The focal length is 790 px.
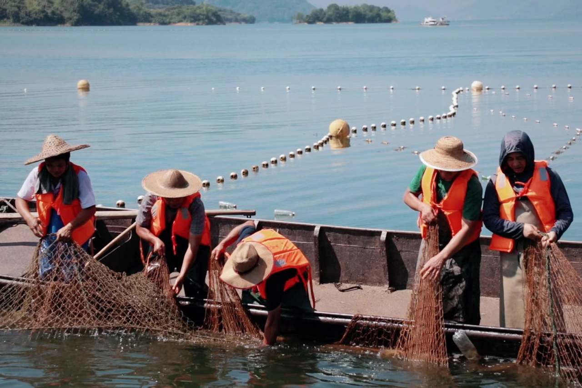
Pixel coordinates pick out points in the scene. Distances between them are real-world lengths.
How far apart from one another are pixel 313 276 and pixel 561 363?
3.10 metres

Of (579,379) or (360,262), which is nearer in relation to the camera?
(579,379)

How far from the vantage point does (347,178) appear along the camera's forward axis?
59.1ft

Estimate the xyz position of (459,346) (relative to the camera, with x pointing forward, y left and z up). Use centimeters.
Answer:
(666, -141, -128)

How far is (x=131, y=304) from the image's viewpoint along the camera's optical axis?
7.41 meters

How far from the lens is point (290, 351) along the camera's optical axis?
288 inches

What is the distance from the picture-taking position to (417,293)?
258 inches

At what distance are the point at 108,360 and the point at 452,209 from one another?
3474 mm

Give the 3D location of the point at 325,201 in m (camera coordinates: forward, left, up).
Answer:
(15.80, -0.68, -0.14)

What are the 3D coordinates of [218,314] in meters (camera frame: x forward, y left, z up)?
(7.46, 0.68, -1.13)

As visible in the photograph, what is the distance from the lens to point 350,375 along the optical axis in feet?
22.7

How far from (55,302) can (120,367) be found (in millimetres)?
900

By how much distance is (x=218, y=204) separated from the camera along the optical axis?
50.7 feet

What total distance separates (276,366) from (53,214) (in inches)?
96.1

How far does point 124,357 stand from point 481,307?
3.50 meters

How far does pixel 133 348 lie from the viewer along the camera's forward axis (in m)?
7.56

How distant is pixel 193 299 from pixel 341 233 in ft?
6.22

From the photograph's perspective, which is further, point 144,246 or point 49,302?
point 144,246

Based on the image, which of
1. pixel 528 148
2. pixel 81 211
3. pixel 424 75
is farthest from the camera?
pixel 424 75

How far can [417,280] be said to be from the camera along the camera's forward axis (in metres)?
6.59

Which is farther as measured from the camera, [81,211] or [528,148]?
[81,211]

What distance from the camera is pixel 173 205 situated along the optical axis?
7.05m

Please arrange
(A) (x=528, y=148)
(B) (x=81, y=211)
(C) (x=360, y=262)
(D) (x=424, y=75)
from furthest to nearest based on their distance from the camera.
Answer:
(D) (x=424, y=75), (C) (x=360, y=262), (B) (x=81, y=211), (A) (x=528, y=148)
